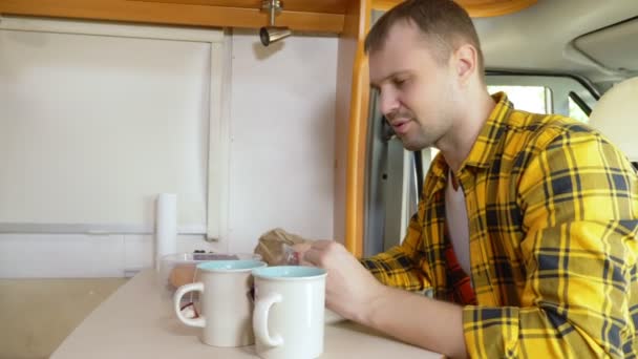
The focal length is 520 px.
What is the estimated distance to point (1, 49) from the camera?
4.93ft

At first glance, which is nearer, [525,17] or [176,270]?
[176,270]

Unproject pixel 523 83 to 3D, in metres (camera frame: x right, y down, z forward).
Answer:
(0.62, -0.29, 1.59)

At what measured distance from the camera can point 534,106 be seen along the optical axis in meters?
1.62

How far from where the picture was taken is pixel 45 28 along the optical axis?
1496mm

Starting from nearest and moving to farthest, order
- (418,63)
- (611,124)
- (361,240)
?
1. (418,63)
2. (611,124)
3. (361,240)

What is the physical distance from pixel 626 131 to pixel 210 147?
3.55 ft

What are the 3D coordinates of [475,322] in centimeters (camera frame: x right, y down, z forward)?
(18, 16, 59)

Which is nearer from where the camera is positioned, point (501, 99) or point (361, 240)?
point (501, 99)

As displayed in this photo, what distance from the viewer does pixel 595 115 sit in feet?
4.06

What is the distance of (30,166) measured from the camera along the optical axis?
150 centimetres

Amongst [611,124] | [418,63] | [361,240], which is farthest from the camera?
[361,240]

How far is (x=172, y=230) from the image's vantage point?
4.84 feet

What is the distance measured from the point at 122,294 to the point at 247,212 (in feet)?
2.35

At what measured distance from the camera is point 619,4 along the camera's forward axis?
118cm

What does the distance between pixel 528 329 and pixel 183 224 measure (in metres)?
1.19

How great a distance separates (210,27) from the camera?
1569mm

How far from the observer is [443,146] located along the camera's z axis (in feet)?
2.98

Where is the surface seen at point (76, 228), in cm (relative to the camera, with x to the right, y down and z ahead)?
(-70, 14, 152)

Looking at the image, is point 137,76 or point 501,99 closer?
point 501,99

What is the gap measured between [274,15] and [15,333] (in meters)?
1.17

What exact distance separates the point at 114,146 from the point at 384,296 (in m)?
1.14

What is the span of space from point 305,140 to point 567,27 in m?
0.77
